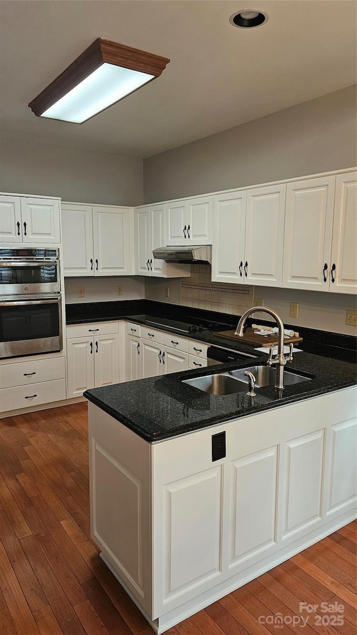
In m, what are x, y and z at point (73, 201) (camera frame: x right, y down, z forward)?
(-1.18, -1.31, 4.86)

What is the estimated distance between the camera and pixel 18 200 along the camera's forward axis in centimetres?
394

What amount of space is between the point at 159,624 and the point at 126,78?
9.14 ft

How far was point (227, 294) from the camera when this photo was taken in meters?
4.20

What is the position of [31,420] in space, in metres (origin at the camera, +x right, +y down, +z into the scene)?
(-1.41, 0.99, 4.12)

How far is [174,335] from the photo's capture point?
4.01 metres

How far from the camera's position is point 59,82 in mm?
2770

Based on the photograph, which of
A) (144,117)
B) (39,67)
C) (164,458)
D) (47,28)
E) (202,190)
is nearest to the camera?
(164,458)

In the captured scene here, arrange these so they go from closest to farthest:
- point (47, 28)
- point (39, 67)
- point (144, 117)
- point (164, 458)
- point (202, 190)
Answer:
point (164, 458) → point (47, 28) → point (39, 67) → point (144, 117) → point (202, 190)

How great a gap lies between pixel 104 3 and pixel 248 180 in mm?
2109

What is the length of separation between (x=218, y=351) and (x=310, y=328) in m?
0.74

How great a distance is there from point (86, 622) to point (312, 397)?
1437 mm

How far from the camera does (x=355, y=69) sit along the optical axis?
8.75 ft

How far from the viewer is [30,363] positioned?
420 centimetres

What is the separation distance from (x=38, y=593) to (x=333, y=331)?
246 centimetres

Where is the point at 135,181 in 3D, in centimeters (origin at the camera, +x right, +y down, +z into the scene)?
(-53, -168, 531)

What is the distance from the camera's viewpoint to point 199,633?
180 cm

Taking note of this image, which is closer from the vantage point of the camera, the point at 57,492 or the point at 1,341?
the point at 57,492

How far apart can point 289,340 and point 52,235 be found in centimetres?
244

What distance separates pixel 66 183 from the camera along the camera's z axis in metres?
4.78

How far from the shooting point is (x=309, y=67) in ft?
8.70

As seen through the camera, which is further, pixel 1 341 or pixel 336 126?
pixel 1 341

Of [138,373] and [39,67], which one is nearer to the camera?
[39,67]
